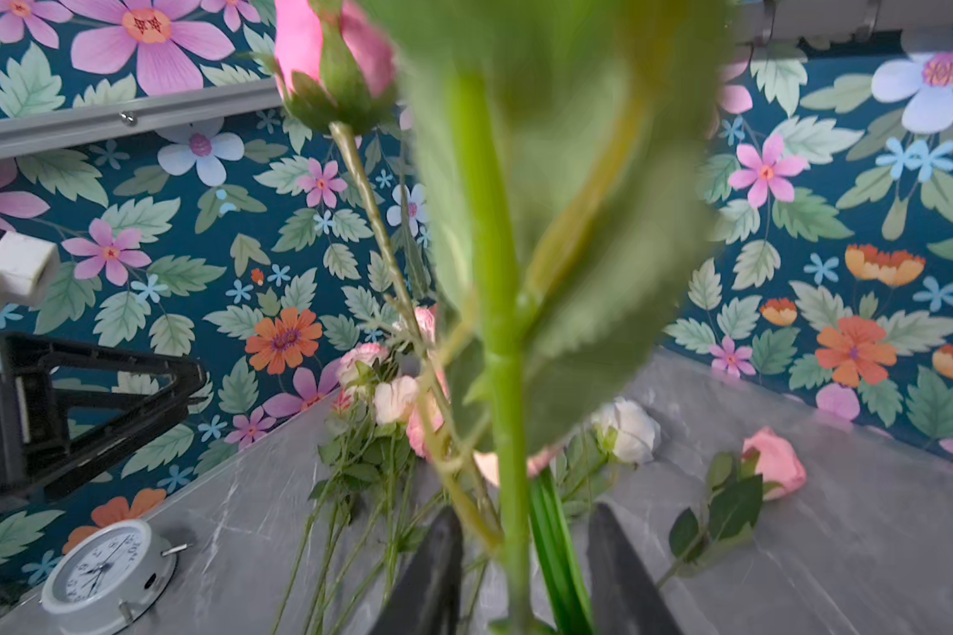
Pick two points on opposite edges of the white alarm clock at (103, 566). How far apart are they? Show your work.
Physical span: about 9.4 cm
Edges: (81, 541), (144, 613)
Span in pixels = sqrt((144 - 81)^2 + (613 - 541)^2) = 96 px
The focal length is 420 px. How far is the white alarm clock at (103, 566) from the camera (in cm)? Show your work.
Depth = focal length * physical span / span in pixels = 420 * 9.4 / 96 = 41.1 cm
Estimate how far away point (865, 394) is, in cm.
47.4
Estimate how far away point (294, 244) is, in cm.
61.4
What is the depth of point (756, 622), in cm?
34.1
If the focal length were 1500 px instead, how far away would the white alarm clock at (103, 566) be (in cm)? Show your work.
Depth = focal length * physical span / span in pixels = 1500 * 9.4 / 96 = 146.9 cm
